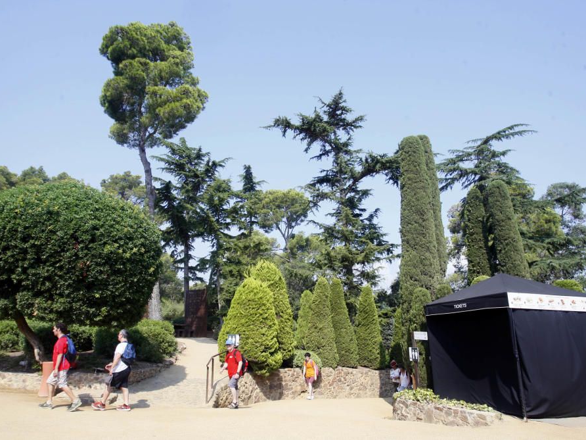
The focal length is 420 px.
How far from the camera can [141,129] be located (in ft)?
76.0

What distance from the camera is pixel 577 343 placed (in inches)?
317

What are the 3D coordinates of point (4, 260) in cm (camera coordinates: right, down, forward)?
(-638, 90, 904)

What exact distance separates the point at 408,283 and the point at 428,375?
15.1 feet

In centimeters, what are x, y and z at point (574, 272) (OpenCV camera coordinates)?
(1474, 275, 2211)

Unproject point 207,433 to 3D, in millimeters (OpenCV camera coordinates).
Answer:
(-1201, 2999, 5820)

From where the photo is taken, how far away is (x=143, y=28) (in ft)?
77.6

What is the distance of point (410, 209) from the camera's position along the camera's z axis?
53.3 ft

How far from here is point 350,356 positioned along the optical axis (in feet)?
51.1

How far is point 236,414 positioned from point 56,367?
3245 millimetres

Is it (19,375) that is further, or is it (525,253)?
(525,253)

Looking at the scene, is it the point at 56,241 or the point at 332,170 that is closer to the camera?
the point at 56,241

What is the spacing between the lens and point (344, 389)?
14939 mm

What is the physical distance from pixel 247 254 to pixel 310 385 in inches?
463

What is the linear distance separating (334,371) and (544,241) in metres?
15.4

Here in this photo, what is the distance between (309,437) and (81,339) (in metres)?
10.3

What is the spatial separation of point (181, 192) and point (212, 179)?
2.40 meters

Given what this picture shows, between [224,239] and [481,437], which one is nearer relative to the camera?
[481,437]

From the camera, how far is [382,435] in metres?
6.17

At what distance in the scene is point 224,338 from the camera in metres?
11.5

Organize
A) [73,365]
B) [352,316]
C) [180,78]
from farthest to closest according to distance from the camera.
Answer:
[180,78]
[352,316]
[73,365]

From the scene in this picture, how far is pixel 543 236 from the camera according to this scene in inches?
939

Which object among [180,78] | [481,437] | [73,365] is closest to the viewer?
[481,437]
